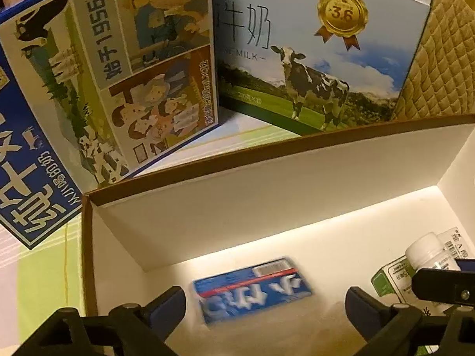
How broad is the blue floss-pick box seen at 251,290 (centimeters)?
about 3.3cm

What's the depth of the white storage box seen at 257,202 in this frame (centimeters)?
about 21.2cm

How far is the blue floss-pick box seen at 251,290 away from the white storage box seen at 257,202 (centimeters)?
about 6.4cm

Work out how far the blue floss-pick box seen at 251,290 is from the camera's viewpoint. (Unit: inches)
about 8.3in

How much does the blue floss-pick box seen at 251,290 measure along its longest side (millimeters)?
about 78mm

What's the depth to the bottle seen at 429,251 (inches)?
about 6.3in

